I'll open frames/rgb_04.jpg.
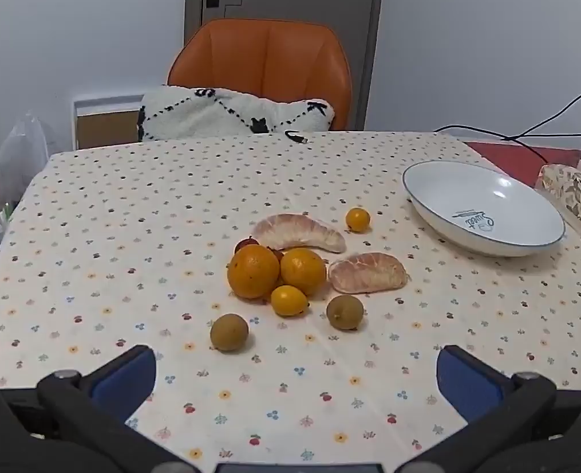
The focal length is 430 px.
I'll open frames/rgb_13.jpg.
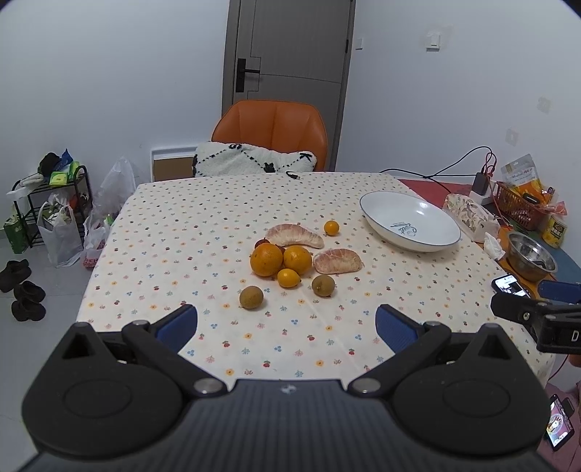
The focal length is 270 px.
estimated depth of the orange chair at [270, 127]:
108.5 cm.
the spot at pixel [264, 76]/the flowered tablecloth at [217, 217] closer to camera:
The flowered tablecloth at [217, 217].
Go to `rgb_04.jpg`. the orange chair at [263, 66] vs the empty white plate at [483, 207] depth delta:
57.8 cm.
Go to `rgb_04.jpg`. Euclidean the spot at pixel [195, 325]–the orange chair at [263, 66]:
93.9 cm.
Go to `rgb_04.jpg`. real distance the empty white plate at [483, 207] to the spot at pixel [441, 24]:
123.4 cm.
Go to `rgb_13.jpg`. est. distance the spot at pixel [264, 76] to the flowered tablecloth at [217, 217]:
152.9 cm.
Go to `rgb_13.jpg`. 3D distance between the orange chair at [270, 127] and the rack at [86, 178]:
141.2 cm.
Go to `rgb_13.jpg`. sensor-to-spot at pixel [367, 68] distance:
147.6 cm.
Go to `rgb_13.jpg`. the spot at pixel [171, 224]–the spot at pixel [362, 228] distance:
34.6 cm.
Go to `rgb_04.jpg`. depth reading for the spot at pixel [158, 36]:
160.8 cm.
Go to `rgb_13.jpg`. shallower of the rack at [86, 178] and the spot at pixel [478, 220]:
The spot at pixel [478, 220].
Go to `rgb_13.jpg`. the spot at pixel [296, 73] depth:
161.6 cm.
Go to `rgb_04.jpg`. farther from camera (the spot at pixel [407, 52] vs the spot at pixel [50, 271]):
The spot at pixel [407, 52].
